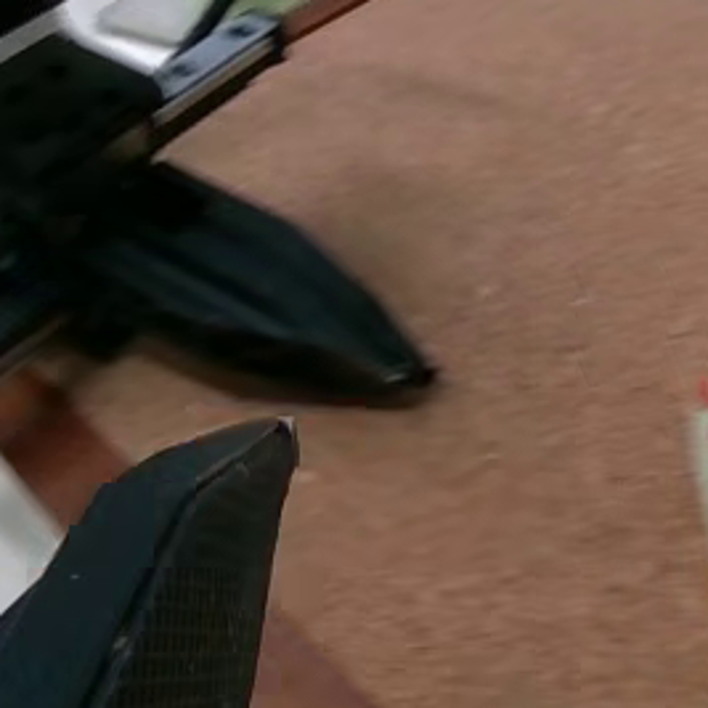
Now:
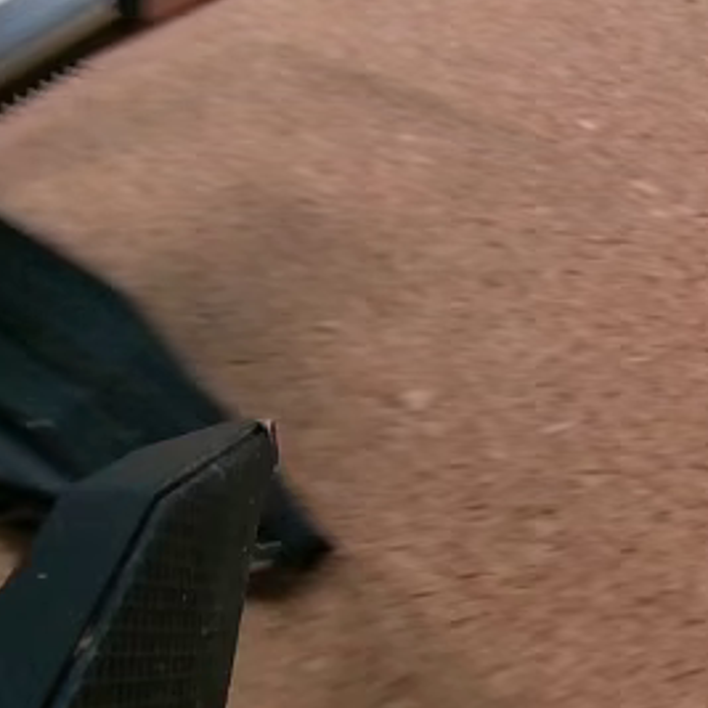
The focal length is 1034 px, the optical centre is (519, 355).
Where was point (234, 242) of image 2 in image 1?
[348, 204]
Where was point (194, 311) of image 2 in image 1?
[327, 249]
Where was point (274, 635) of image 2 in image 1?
[406, 428]
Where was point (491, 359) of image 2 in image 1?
[534, 264]
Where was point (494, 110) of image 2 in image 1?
[527, 103]
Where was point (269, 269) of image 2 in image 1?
[375, 219]
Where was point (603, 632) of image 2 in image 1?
[611, 409]
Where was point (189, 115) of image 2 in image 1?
[301, 120]
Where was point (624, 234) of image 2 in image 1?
[622, 181]
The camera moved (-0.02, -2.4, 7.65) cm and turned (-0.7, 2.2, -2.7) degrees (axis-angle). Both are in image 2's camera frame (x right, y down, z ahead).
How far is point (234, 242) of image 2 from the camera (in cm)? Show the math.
Same point in image 1: (348, 204)
Lens distortion: small
With the camera's turn undone = (348, 204) rotated by (0.7, -2.2, 2.7) degrees = (314, 181)
Parallax in x = 314 - 234 = 80 px
Pixels from centre = 314 - 519 = -205 px
Depth = (focal length × move right - pixels from centre × move ahead) / parallax = (1034 × (-0.02) - (-205) × 7.65) / 80 = (-20.68 - (-1568.25)) / 80 = 1547.57 / 80 = 19.3 cm
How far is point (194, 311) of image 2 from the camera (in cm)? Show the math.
Same point in image 1: (327, 249)
Lens distortion: small
With the camera's turn undone = (327, 249) rotated by (0.7, -2.2, 2.7) degrees = (291, 225)
Parallax in x = 291 - 194 = 97 px
Pixels from centre = 291 - 519 = -228 px
Depth = (focal length × move right - pixels from centre × move ahead) / parallax = (1034 × (-0.02) - (-228) × 7.65) / 97 = (-20.68 - (-1744.2)) / 97 = 1723.52 / 97 = 17.8 cm
